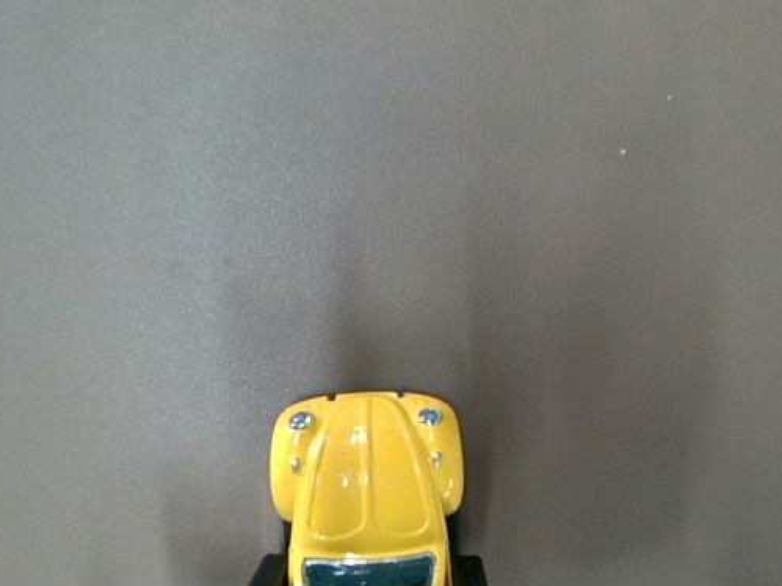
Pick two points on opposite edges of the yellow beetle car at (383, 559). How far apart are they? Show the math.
Actual span ~ 3.5 cm
Edges: (289, 559), (448, 559)
Apparent span = 448 - 289 = 159 px
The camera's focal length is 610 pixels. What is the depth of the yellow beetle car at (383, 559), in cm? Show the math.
Distance = focal length * actual span / apparent span = 610 * 3.5 / 159 = 13.4 cm
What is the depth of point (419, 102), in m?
0.15
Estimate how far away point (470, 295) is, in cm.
16.0
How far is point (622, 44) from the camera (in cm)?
15.6
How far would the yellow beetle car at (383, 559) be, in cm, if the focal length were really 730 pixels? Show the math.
Distance = focal length * actual span / apparent span = 730 * 3.5 / 159 = 16.1 cm
